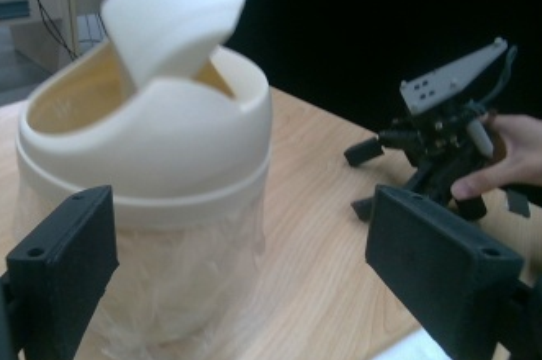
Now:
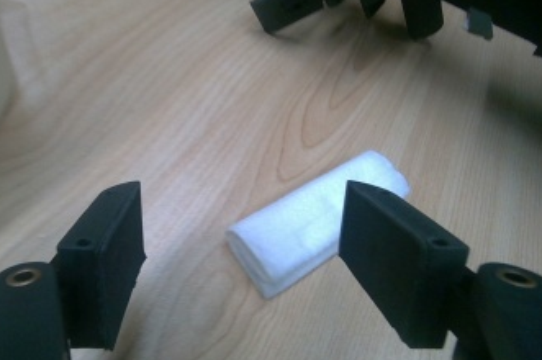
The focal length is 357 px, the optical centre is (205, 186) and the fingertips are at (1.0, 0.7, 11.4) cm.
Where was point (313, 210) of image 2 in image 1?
[413, 356]
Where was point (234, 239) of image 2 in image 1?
out of view
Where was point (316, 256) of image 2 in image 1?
out of view
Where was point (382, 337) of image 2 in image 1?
out of view
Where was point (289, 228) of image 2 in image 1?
out of view
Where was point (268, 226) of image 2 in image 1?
out of view
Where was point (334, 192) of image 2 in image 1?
[425, 345]
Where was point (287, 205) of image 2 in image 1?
[397, 351]
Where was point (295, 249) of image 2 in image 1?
out of view
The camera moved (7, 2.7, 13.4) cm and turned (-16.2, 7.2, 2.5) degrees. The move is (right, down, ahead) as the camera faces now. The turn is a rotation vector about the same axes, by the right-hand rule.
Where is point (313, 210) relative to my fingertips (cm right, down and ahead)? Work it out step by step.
Same point in image 1: (413, 356)
Lens distortion: small, but the parallax is too slight for a reliable depth
Estimated depth ≈ 14.9 cm
Right of the camera = (x - centre x) · depth / focal length = (313 - 205) · 14.9 / 357 = 4.5 cm
Down from the camera = (y - centre y) · depth / focal length = (210 - 186) · 14.9 / 357 = 1.0 cm
From the fingertips = (right, down, depth) - fingertips = (4.5, 1.0, 14.9) - (1.0, 0.7, 11.4) = (3.5, 0.3, 3.5) cm
Is that point where the fingertips would close? no
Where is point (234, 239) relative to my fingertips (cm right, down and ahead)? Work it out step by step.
Same point in image 1: out of view, so can't triangulate
Estimated depth ≈ 13.8 cm
Right of the camera = (x - centre x) · depth / focal length = (234 - 205) · 13.8 / 357 = 1.1 cm
Down from the camera = (y - centre y) · depth / focal length = (239 - 186) · 13.8 / 357 = 2.0 cm
From the fingertips = (right, down, depth) - fingertips = (1.1, 2.0, 13.8) - (1.0, 0.7, 11.4) = (0.1, 1.3, 2.4) cm
Is that point where the fingertips would close? no
